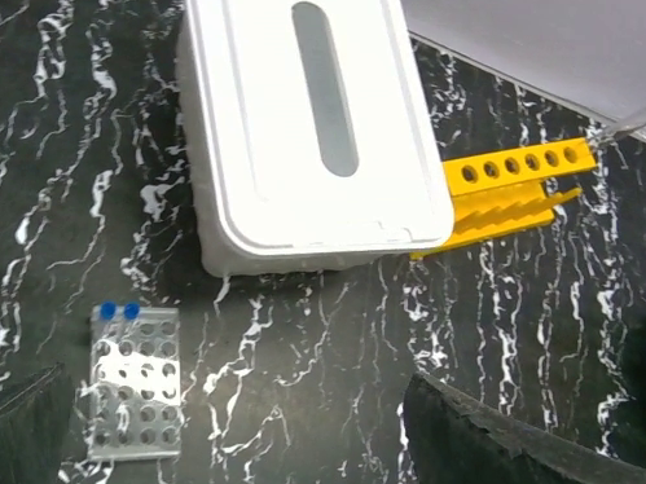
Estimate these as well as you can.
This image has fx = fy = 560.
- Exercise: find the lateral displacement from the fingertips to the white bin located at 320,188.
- 0.063 meters to the right.
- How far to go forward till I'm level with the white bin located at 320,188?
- 0.279 meters.
